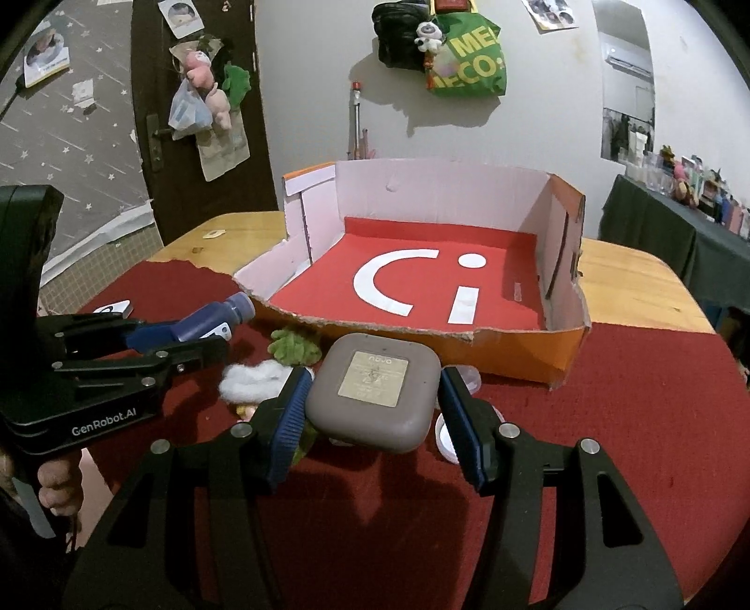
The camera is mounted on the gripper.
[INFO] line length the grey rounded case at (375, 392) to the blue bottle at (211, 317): 12 cm
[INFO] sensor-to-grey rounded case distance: 10 cm
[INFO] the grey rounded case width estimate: 5 cm
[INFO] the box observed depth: 15 cm
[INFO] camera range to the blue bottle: 16 cm
